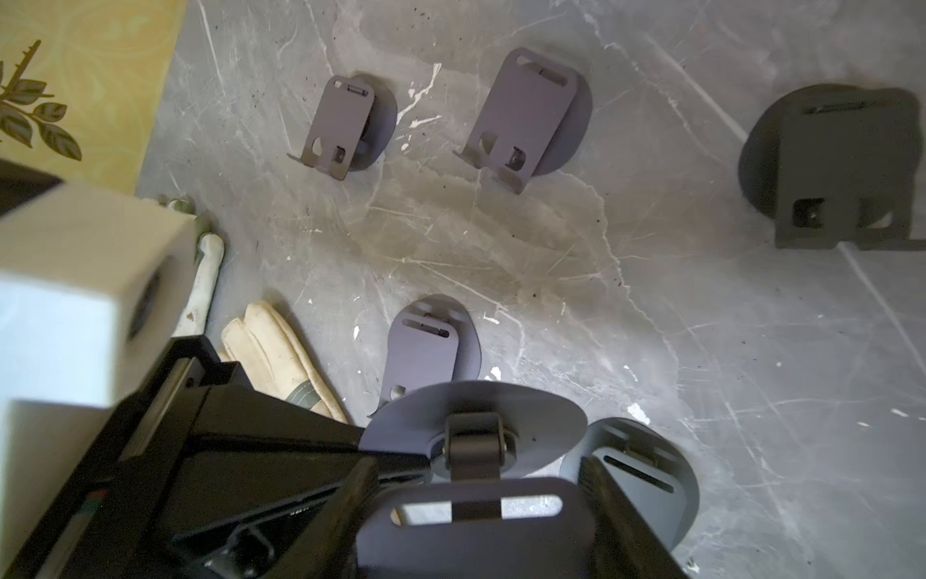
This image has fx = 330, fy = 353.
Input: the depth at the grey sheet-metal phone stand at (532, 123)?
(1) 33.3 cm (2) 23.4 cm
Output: (2) 23.4 cm
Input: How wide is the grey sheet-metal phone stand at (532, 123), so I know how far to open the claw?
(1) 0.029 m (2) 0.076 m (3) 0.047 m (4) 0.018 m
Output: (2) 0.076 m
